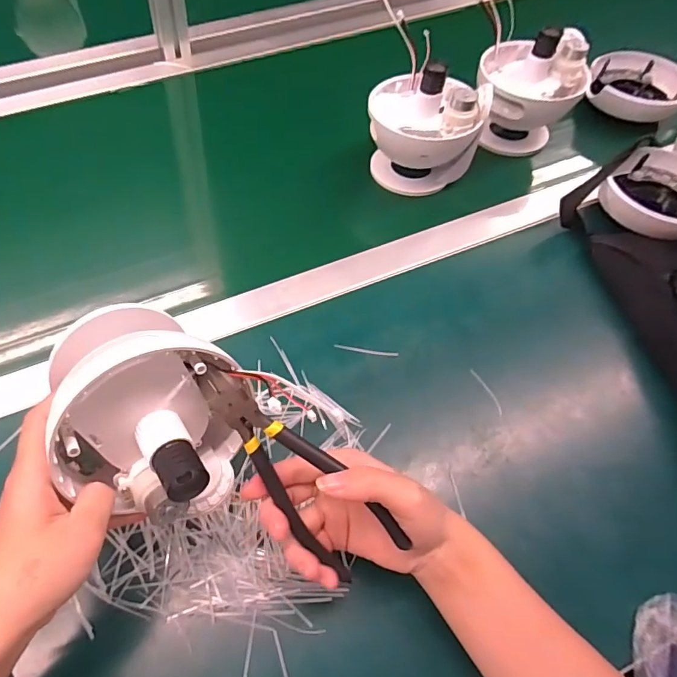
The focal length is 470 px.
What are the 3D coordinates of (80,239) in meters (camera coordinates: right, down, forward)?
(-0.382, -0.143, 0.659)

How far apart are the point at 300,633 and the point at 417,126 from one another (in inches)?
18.93

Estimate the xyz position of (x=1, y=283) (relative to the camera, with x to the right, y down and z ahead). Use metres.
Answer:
(-0.468, -0.075, 0.601)

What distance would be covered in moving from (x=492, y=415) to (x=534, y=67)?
1.372 feet

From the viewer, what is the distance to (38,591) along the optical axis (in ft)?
0.628

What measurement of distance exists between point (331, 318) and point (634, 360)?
271 mm

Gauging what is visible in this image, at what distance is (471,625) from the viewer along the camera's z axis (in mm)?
276

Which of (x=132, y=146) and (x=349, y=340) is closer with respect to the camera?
(x=349, y=340)

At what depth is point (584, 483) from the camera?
1.283 feet

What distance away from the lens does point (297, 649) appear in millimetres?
289

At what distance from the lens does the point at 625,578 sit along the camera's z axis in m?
0.355

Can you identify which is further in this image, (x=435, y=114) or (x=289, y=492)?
(x=435, y=114)

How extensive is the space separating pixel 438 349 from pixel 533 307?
0.363 ft

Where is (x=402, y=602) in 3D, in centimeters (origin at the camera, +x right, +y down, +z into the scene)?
(4.1, 18.0, 31.5)

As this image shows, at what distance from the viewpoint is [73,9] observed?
89.3cm

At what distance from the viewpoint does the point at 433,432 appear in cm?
39.6

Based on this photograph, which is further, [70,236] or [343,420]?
[70,236]

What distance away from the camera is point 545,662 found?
0.261 metres

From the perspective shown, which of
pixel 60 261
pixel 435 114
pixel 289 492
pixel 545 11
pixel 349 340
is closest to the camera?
pixel 289 492

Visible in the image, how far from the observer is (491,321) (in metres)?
0.469

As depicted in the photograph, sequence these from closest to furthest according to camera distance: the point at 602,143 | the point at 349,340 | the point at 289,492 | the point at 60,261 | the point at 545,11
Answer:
the point at 289,492 < the point at 349,340 < the point at 60,261 < the point at 602,143 < the point at 545,11

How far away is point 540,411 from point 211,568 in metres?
0.295

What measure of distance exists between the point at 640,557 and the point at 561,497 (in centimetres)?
6.2
